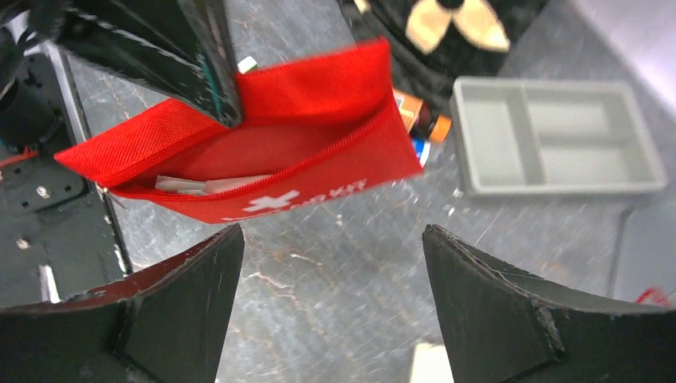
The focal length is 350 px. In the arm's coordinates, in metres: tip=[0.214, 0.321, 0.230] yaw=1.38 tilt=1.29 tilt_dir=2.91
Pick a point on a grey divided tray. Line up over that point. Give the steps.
Grey divided tray: pixel (555, 139)
Spot straight below the gripper: (309, 291)
Gap right in the picture ≈ 0.306 m
Gap up in the picture ≈ 0.188 m
Picture right, in the arm's axes = (cos(yaw), sin(yaw)) = (cos(1.38), sin(1.38)) = (0.190, 0.982)
Picture up, in the arm's axes = (-sin(yaw), cos(yaw)) = (-0.982, 0.190)
Move = gap right × picture right + gap up × picture up = 0.306 × (0.190, 0.982) + 0.188 × (-0.982, 0.190) = (-0.126, 0.336) m
New position = tip + move = (0.214, 0.321) + (-0.126, 0.336) = (0.088, 0.657) m
Length of the move = √((-0.126)² + 0.336²) = 0.359 m
Lined up to begin with (within 0.02 m)? 0.359 ≥ 0.02, so no
